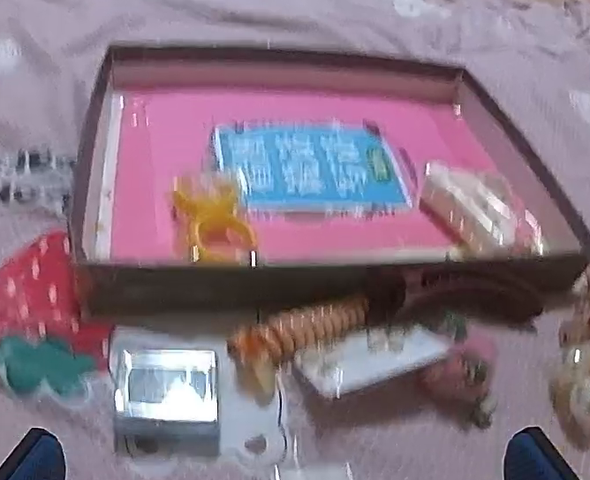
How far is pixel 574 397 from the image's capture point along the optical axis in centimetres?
24.7

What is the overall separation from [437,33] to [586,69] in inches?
7.99

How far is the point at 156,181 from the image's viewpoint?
12.99 inches

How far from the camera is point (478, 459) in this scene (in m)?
0.228

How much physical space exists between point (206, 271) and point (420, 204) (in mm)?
172

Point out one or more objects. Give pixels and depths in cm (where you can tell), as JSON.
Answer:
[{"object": "earring card", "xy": [370, 361], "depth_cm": 23.6}, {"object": "bagged yellow rings", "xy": [213, 217]}, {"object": "coil hair tie", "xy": [300, 328]}, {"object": "white hair clip", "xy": [479, 209], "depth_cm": 32.2}, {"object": "brown tray", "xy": [336, 276], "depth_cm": 26.1}, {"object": "small box", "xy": [166, 390], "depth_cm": 21.2}]

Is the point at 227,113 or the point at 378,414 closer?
the point at 378,414

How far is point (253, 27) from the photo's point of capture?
1.599ft

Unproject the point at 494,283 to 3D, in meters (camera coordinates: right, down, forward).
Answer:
(0.107, 0.022, 0.279)

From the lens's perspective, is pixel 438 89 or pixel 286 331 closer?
pixel 286 331

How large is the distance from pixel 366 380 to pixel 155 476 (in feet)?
0.316

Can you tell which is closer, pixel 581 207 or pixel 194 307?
pixel 194 307

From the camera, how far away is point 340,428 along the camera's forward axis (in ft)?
0.752

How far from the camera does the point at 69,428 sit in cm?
20.4

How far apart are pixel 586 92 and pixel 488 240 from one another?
0.354 metres

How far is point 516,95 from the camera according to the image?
1.611ft

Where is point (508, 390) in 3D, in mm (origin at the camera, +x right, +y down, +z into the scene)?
(111, 76, 259)

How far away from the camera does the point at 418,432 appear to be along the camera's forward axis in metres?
0.233
